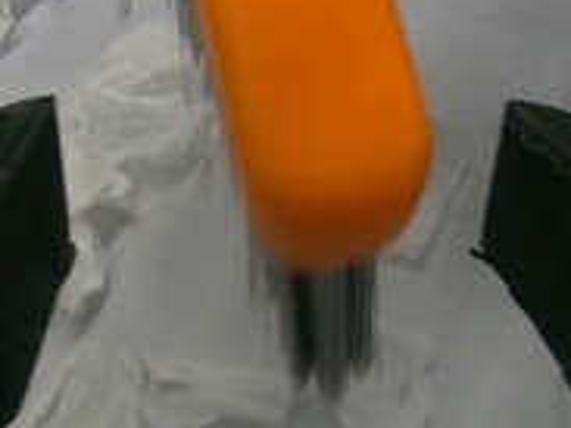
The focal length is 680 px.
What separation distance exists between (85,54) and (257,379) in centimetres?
13.9

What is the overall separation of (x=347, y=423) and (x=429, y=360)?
2.9 centimetres

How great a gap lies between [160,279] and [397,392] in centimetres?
7.2

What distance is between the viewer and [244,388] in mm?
175

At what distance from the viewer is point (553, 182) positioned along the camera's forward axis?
0.309 feet

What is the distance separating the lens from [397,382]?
0.180 metres

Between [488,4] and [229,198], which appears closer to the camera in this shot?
[229,198]

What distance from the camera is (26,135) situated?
9.5cm

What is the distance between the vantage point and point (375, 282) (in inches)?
7.77

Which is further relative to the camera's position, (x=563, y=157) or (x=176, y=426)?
(x=176, y=426)

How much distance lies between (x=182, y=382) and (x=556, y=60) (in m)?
0.185

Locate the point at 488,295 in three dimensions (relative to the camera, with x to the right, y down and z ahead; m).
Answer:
(0.058, 0.023, 0.199)

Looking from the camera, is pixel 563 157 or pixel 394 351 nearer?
pixel 563 157

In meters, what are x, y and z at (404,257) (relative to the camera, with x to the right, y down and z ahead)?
(0.034, 0.013, 0.203)

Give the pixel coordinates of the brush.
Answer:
(304,64)

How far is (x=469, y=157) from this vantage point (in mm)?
228

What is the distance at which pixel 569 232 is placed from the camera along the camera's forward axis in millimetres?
92

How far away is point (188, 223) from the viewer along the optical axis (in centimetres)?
20.4
